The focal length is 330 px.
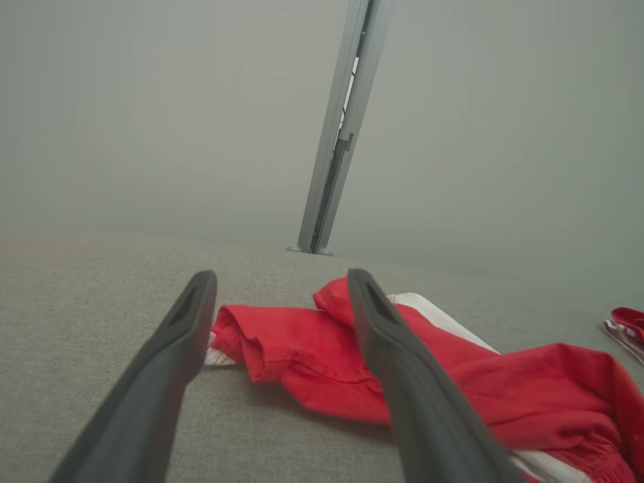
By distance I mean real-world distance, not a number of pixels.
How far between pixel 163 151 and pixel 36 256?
37.4cm

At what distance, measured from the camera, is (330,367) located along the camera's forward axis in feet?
0.741

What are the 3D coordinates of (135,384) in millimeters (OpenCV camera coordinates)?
(-37, 28, 61)

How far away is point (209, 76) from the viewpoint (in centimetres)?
58.5

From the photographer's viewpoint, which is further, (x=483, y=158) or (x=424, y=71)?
(x=483, y=158)

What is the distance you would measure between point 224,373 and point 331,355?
78mm

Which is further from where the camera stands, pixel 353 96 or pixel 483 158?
pixel 483 158

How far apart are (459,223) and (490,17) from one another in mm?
400

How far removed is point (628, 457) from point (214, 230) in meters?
0.682

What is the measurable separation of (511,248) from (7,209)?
3.784 feet

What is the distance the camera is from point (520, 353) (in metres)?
0.227

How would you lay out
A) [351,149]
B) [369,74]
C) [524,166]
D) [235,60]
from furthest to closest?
[524,166]
[351,149]
[369,74]
[235,60]

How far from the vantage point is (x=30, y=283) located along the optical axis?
266 millimetres

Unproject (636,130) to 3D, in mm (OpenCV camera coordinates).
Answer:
(674, -238, 753)

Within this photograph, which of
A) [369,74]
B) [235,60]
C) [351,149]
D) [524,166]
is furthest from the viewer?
[524,166]

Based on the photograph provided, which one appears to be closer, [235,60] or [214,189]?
[235,60]

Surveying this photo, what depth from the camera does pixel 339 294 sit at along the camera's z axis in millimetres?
265

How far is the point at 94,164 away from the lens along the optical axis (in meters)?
0.617

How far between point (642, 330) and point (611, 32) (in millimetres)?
591

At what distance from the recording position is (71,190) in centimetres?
63.1

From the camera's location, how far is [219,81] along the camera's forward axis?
1.940ft

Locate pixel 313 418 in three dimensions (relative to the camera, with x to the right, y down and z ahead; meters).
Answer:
(-0.005, 0.118, 0.214)

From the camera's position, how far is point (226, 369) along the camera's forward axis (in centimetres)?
23.1
